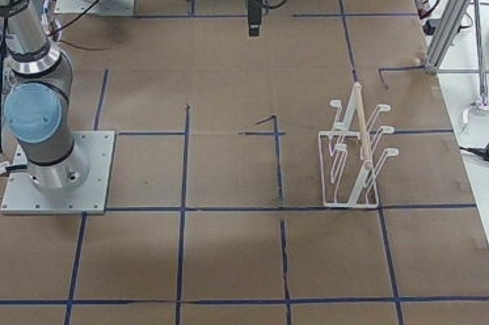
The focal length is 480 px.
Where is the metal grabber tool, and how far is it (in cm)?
(484, 104), 143.3 cm
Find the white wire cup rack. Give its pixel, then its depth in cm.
(353, 157), 123.4 cm
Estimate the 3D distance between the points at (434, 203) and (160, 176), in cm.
68.2
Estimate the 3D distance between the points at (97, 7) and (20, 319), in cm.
102.7
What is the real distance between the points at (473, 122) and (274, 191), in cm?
67.0
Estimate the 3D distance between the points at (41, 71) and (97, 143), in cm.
24.3
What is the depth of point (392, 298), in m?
1.061
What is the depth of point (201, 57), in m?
1.447
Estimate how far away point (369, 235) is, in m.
1.143
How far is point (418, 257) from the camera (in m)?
1.112
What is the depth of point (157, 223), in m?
1.161
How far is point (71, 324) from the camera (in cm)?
103.9
